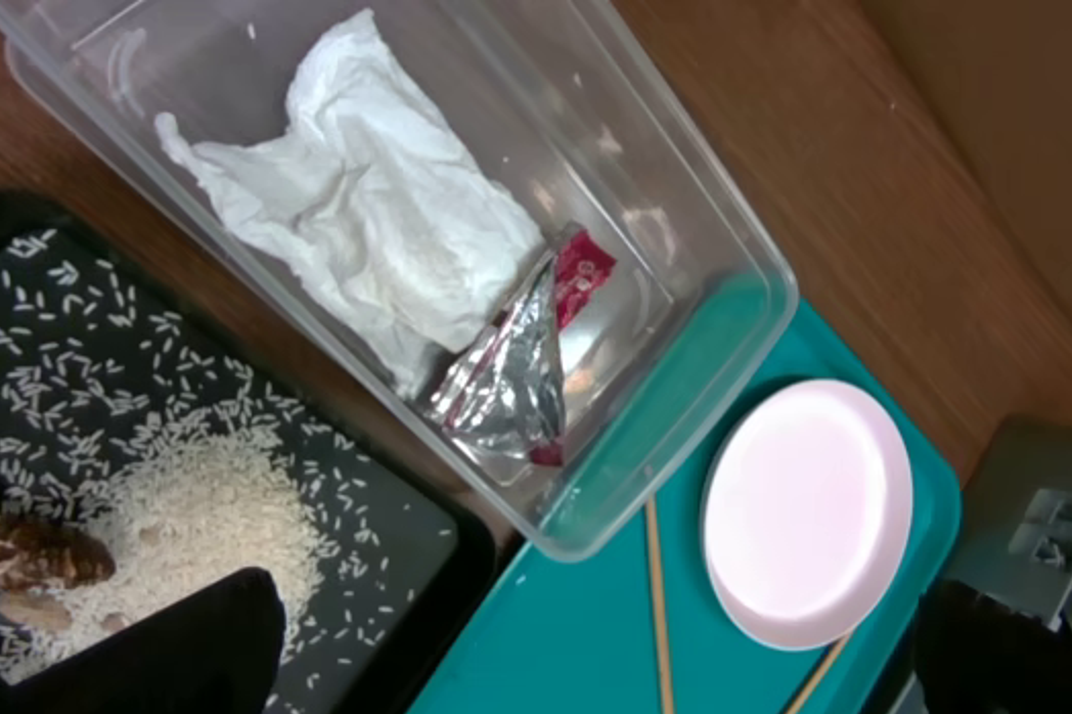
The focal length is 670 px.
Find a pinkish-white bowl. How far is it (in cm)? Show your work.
Location: (811, 479)
Opposite edges: (807, 381), (807, 647)
Apparent size = 647 - 381 = 266 px
True size: about 18.9 cm
Depth = focal length * true size / apparent size = 670 * 18.9 / 266 = 47.6 cm
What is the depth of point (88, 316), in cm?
29.2
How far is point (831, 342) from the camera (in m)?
0.468
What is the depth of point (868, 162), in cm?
49.6
